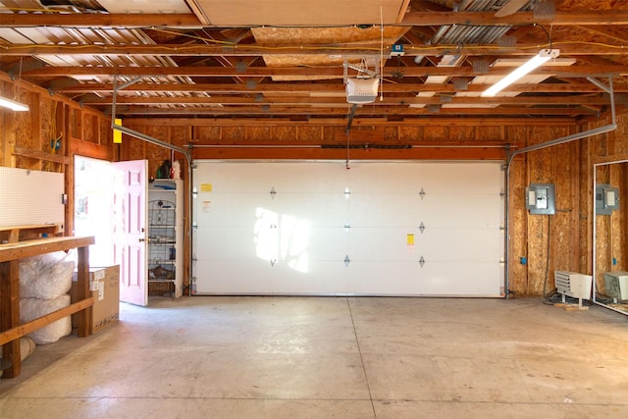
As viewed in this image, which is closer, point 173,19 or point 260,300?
point 173,19

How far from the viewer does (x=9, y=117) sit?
171 inches

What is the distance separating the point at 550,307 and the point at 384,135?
3851 millimetres

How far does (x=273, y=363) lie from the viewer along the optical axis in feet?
12.0

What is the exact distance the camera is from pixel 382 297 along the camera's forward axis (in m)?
6.40

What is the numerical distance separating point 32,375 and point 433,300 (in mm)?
5409

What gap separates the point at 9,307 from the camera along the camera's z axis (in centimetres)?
338

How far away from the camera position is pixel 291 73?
414cm

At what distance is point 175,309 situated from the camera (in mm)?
5598

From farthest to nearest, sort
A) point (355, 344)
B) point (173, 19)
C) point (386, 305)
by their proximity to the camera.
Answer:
1. point (386, 305)
2. point (355, 344)
3. point (173, 19)

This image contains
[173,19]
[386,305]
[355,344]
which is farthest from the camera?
[386,305]

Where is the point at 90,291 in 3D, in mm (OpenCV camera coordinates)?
(-2718, 1004, 4500)

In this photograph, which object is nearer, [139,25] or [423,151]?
[139,25]

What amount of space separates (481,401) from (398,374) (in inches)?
28.6

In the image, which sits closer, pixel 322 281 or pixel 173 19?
pixel 173 19

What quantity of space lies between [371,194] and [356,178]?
39cm

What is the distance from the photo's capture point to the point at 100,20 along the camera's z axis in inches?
117

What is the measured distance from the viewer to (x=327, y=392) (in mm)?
3094

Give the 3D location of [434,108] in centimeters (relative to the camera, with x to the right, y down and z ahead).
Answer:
(185, -156, 569)

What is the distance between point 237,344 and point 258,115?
12.8 feet

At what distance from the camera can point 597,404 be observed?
2.94m

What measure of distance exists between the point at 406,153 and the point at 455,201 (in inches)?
47.3

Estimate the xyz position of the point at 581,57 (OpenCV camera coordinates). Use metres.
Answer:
(3.00, -1.71, 4.15)
